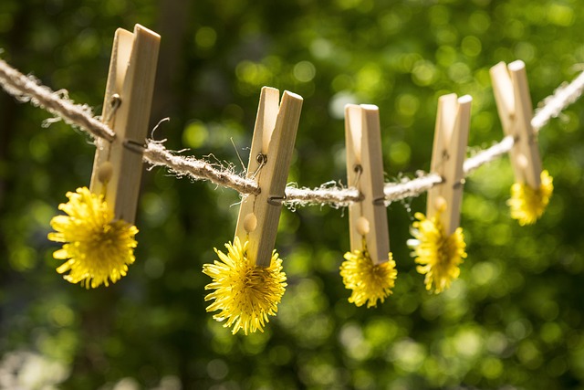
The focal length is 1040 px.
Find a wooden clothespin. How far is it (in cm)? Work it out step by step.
Pixel: (125, 120)
Edges: (114, 216), (138, 25)
Apparent span = sqrt((138 - 114)**2 + (216 - 25)**2) = 193 px
Physical span ~ 7.1 cm
Distance = focal length * physical span / apparent span = 1040 * 7.1 / 193 = 38.3 cm
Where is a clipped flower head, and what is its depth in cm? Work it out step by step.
Pixel: (92, 240)
Edges: (70, 192), (112, 282)
Apparent span = sqrt((112 - 70)**2 + (282 - 192)**2) = 99 px
Physical span ~ 3.6 cm
Distance = focal length * physical span / apparent span = 1040 * 3.6 / 99 = 37.8 cm
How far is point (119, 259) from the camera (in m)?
0.38
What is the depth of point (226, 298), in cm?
42.1
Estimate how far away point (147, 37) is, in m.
0.38
